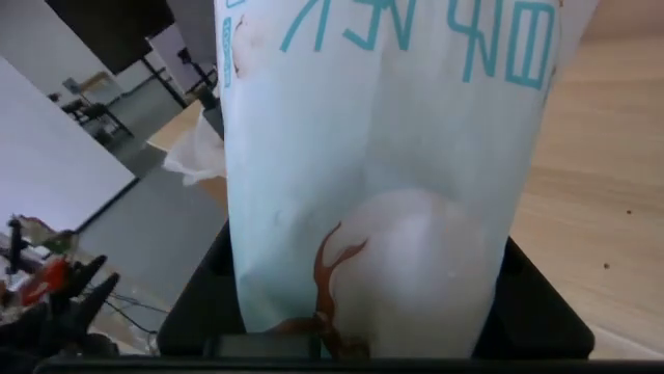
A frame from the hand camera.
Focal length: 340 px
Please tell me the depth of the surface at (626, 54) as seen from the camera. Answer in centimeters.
Approximately 38.8cm.
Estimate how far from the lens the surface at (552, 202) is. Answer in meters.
0.306m.
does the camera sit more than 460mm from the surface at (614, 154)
no
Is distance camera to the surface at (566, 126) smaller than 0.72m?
yes
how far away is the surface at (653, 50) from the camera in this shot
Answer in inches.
Around 14.8in.
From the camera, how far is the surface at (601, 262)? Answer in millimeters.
Maybe 254mm.
